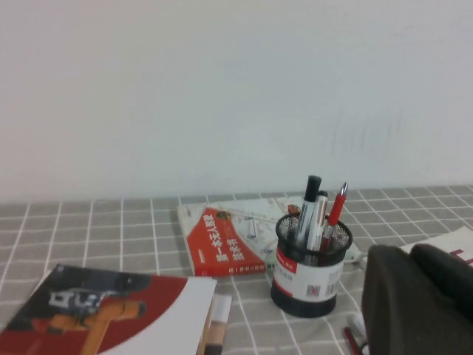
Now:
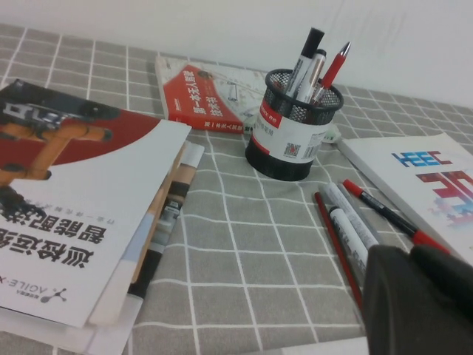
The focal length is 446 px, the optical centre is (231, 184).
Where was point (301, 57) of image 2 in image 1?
[304, 202]
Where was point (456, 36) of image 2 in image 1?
[454, 126]
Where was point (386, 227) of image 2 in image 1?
hidden
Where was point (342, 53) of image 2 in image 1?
[342, 191]
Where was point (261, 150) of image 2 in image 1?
[284, 293]
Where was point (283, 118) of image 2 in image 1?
[298, 264]
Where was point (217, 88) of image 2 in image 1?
[236, 227]
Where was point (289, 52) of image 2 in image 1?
[297, 172]
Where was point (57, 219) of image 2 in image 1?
out of view
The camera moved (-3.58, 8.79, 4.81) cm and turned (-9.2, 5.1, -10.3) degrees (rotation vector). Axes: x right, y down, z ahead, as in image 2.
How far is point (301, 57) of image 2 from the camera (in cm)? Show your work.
Same point in image 1: (304, 202)
Lens distortion: small
With the camera's turn undone = (304, 202) rotated by (9.2, -5.1, 10.3) degrees = (266, 140)
Parallax in y = 140 - 57 = 83 px
Pixels from centre = 140 - 184 = -44 px
Depth = (focal length * move down - pixels from centre * move ahead) / parallax = (446 * 8.79 - (-44) * 4.81) / 83 = (3920.34 - (-211.64)) / 83 = 4131.98 / 83 = 49.8 cm
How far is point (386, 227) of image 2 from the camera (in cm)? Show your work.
Same point in image 1: hidden, so can't triangulate
Estimated depth ≈ 49.5 cm
